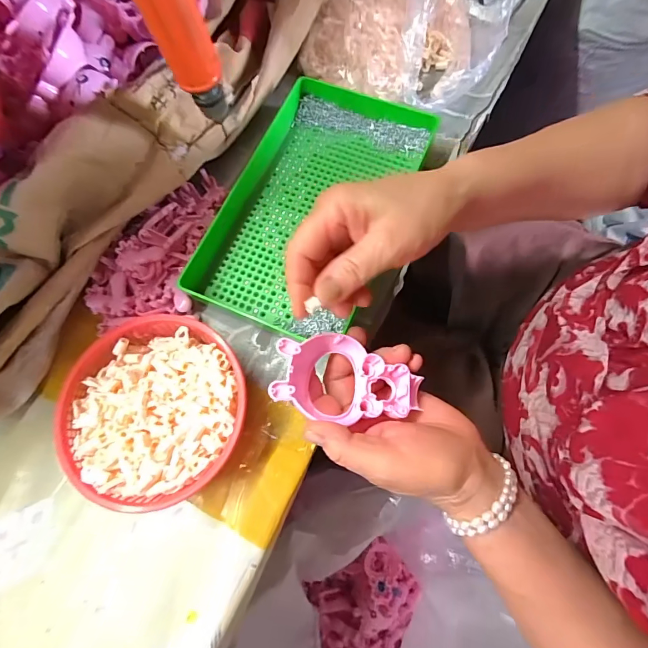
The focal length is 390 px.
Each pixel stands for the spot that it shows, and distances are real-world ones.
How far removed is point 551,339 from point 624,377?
7.6 cm

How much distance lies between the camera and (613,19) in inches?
19.34

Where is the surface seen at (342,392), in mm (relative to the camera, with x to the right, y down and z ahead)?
(14, 49, 285)

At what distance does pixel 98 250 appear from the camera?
1.181ft

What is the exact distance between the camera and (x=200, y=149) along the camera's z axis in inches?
14.21

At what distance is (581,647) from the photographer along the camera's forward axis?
0.765 feet

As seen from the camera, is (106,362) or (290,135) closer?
(106,362)

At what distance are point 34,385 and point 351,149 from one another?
354 millimetres

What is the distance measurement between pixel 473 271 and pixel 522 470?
20.9 cm

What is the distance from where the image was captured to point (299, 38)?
1.263 ft

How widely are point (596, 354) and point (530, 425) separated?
0.255 ft

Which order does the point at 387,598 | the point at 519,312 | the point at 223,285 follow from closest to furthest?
the point at 223,285 < the point at 519,312 < the point at 387,598

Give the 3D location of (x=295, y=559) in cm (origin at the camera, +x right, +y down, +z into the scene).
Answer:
(-3.1, 27.4, 46.6)

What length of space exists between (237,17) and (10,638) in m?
0.57

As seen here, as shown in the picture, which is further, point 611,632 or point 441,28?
point 441,28

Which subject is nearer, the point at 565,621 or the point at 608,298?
the point at 565,621

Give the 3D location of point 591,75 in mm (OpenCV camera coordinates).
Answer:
(408, -378, 565)

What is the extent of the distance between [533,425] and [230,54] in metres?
0.44

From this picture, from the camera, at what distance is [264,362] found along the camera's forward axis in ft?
1.11

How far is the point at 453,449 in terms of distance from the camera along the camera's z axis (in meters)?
0.24

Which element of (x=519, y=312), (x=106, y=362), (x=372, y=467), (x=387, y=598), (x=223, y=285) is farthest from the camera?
(x=387, y=598)

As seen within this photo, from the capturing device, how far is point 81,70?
0.35 m

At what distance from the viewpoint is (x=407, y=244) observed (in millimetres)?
230
